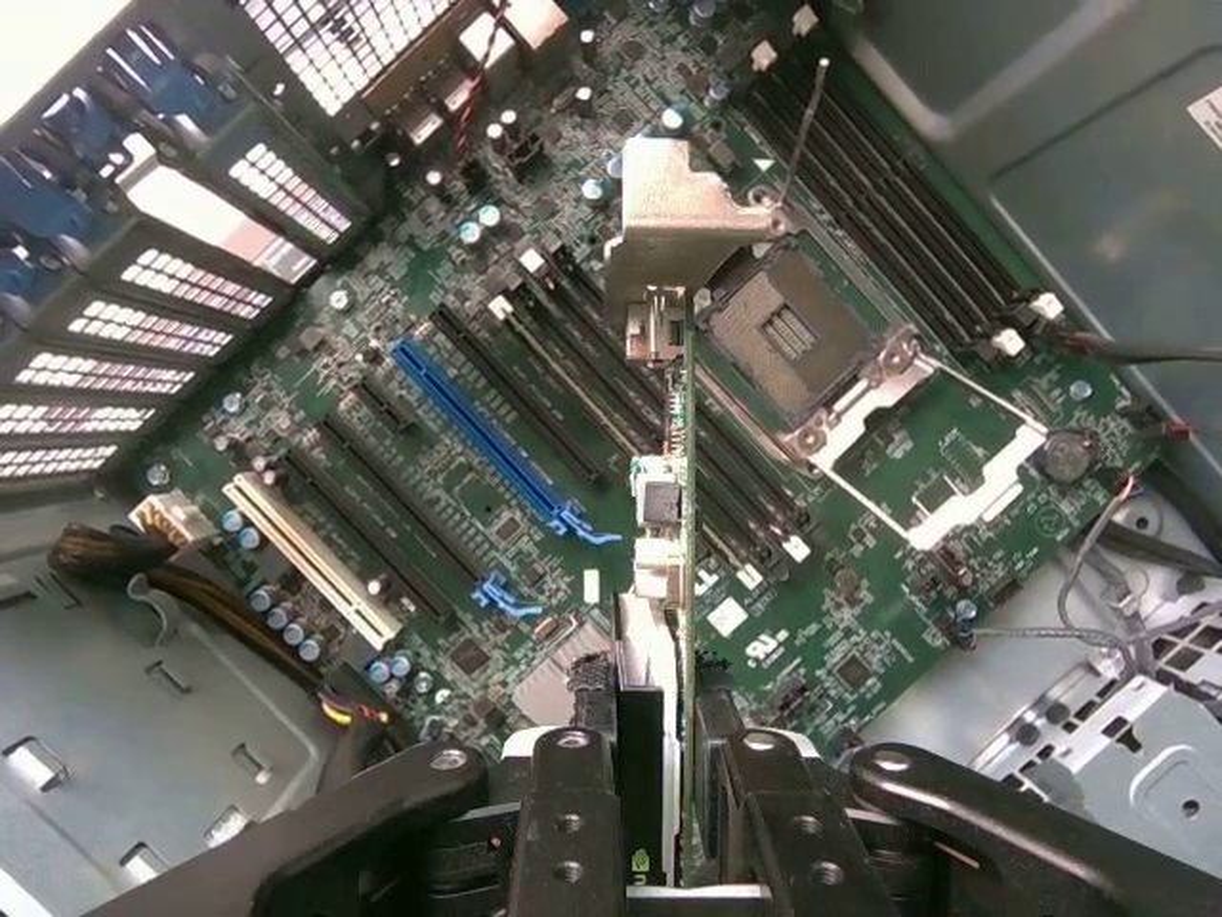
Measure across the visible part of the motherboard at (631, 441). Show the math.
Actual size ≈ 30.6 cm
Endpoints: (363, 675), (942, 173)
Size in pixels = √((942 - 363)² + (675 - 173)²) = 766 px
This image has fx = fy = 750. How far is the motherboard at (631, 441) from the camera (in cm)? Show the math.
Distance = focal length · actual size / size in pixels = 750 · 30.6 / 766 = 30.0 cm
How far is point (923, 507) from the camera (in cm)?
30.7
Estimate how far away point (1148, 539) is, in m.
0.318
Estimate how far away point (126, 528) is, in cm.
28.2
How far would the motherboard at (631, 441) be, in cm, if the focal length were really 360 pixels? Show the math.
Distance = focal length · actual size / size in pixels = 360 · 30.6 / 766 = 14.4 cm
